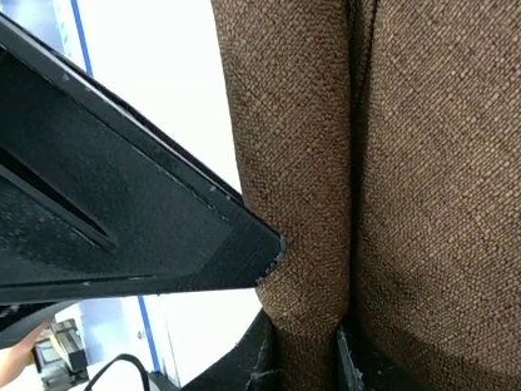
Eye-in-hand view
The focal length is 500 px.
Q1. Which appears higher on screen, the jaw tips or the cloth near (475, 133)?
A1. the cloth near (475, 133)

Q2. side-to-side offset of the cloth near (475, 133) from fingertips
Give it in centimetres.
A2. 3.7 cm to the right

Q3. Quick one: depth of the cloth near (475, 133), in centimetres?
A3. 10.6 cm

